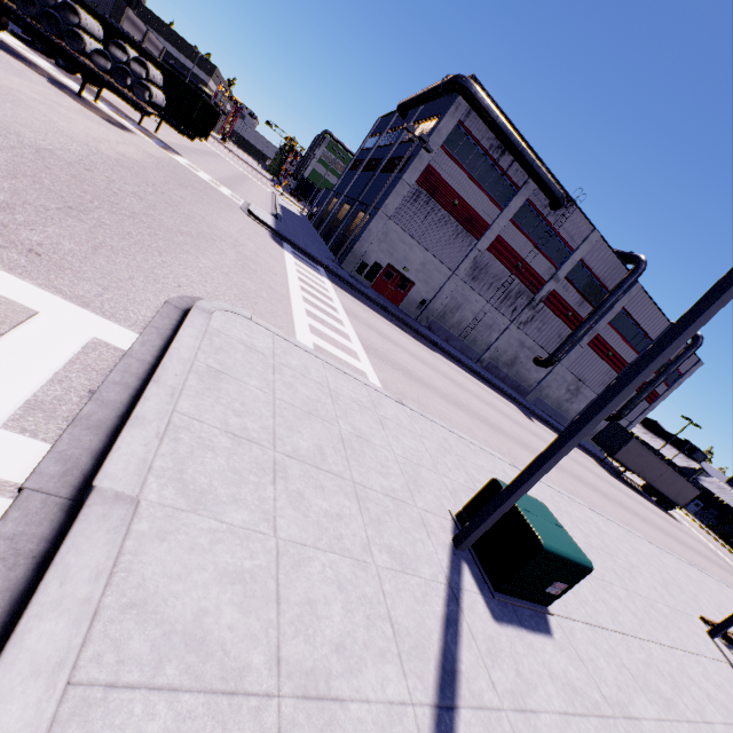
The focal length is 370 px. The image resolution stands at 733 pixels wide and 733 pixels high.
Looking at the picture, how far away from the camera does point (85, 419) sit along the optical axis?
3.47 meters

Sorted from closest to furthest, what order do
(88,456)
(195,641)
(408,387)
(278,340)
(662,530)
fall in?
(195,641) → (88,456) → (278,340) → (408,387) → (662,530)

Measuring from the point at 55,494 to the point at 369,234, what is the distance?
1045 inches

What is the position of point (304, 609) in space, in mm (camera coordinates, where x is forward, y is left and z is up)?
(3096, 527, -2056)

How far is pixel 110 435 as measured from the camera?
350 centimetres

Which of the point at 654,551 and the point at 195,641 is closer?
the point at 195,641

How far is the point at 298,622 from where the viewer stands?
2973mm

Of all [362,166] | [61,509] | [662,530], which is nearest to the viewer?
[61,509]

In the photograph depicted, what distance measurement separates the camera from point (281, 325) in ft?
30.6

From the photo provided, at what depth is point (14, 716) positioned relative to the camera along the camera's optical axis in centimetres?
171

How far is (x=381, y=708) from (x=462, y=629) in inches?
64.2

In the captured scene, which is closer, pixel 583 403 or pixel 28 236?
pixel 28 236

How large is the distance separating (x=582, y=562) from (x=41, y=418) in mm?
6813

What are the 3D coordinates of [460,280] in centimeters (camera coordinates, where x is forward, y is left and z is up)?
(3033, -782, 716)

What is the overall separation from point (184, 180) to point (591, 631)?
2107cm

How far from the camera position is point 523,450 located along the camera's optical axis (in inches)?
645

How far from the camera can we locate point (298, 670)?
8.79 feet

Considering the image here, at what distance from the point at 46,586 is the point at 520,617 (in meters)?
5.43

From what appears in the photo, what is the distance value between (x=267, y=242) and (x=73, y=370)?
49.9ft

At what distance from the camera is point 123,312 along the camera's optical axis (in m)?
5.41

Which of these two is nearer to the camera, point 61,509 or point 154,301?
point 61,509

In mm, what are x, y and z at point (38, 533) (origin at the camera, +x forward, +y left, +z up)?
(2523, 2259, -1147)

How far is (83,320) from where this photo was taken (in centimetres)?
471
